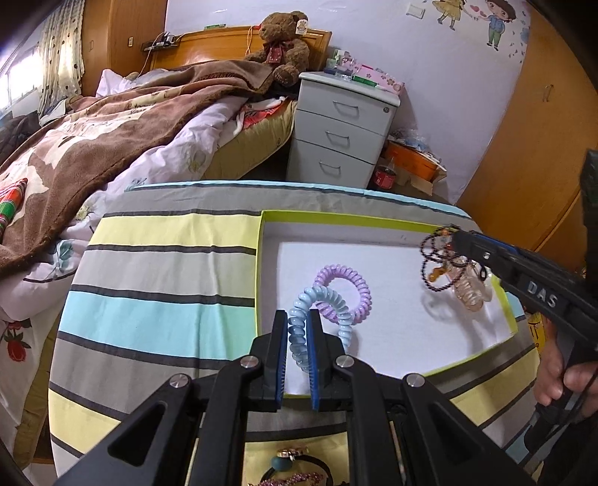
- Say the depth of the striped tabletop @ (157, 269). Use cm.
- 17.9 centimeters.
- I want to know how far the point at (448, 191) is from the camera. Use cm.
- 118.9 centimeters.
- How much distance separates the camera from the point at (142, 282), in cm?
- 16.8 centimeters.
- What is the depth value of the point at (175, 135), in cm?
- 46.1 centimeters.
- What's the spatial distance between the point at (142, 282) and the point at (448, 191), in cm?
- 157.1 centimeters.
- How far does the striped tabletop @ (157, 269) sit from the point at (175, 135), in cm?
- 46.1 centimeters.
- Depth to the point at (427, 147), please. Use cm.
- 104.1 centimeters.
